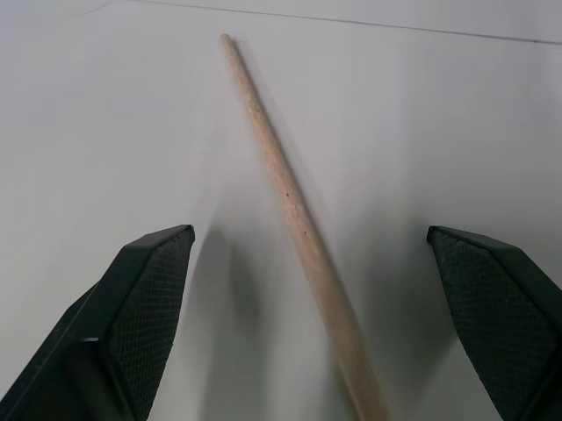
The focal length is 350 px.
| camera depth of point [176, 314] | 3.2 in |
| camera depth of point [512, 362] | 2.5 in |
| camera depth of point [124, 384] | 2.3 in |
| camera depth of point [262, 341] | 3.6 in |
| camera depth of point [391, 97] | 5.1 in |
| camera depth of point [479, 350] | 2.9 in |
